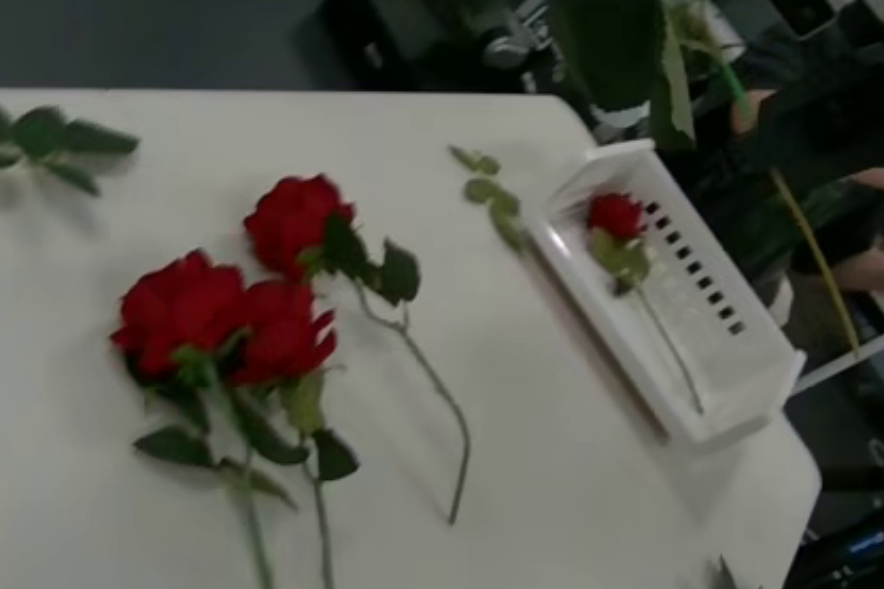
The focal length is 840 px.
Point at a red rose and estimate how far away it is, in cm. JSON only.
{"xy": [290, 217], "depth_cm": 61.2}
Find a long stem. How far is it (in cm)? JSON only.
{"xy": [396, 326], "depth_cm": 73.3}
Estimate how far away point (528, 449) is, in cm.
77.4
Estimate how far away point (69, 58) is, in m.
1.772
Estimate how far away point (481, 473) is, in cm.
70.9
